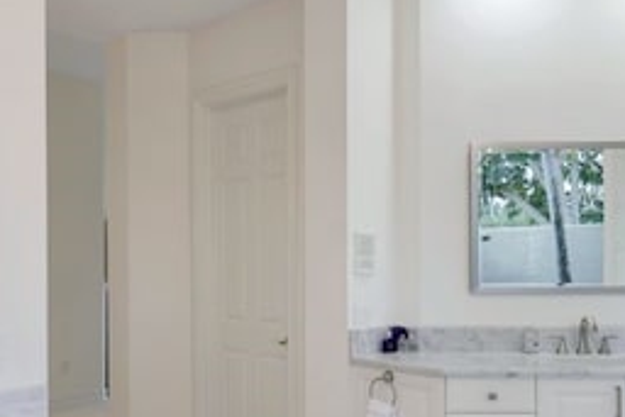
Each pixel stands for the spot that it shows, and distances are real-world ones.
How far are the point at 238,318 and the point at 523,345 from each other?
5.77 ft

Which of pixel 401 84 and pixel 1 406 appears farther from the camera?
pixel 401 84

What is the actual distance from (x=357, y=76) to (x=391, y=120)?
0.30 meters

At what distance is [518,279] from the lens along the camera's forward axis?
3.22 meters

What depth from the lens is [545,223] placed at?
3.24 m

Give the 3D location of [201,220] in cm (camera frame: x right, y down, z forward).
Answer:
(-73, 10, 426)

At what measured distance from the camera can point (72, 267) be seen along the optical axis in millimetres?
5933

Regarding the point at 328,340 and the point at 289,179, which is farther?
the point at 289,179

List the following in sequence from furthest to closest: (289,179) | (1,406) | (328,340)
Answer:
(289,179) > (328,340) > (1,406)

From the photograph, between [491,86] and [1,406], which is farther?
[491,86]

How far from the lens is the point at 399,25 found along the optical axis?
339 centimetres

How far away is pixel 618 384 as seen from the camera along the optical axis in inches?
107

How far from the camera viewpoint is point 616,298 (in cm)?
318

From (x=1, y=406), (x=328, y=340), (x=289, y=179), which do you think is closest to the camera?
(x=1, y=406)

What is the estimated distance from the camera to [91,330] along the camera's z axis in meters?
6.14

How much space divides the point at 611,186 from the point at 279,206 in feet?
5.79

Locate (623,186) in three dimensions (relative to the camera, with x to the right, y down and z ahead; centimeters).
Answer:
(148, -9, 325)

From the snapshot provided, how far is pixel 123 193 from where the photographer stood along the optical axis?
14.2ft

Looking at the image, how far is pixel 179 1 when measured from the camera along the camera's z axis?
3906mm

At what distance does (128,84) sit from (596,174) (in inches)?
113

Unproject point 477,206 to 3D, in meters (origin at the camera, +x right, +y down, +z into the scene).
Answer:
(0.79, 0.00, 3.24)

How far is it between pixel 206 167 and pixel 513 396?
2412 millimetres

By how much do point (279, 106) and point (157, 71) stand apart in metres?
0.96
